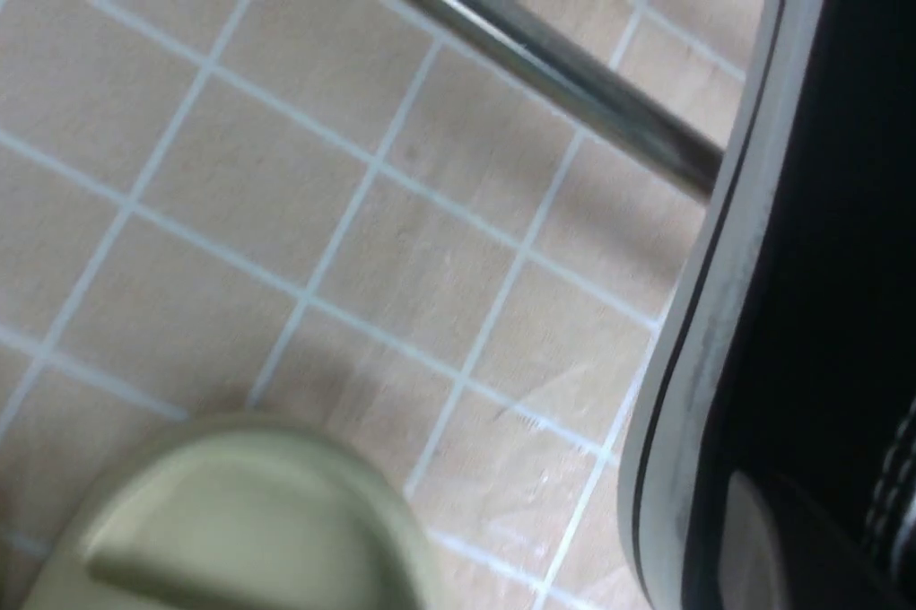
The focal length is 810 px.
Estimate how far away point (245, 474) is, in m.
0.189
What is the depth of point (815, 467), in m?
0.106
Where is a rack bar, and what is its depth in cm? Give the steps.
Location: (578, 80)
Edge pixels: (553, 103), (588, 52)
Span in pixels = sqrt((588 - 553)**2 + (103 - 52)**2) = 62 px
Actual span ~ 1.2 cm
Distance from the camera = focal length * actual span / span in pixels = 810 * 1.2 / 62 = 15.7 cm
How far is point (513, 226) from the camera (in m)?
0.227
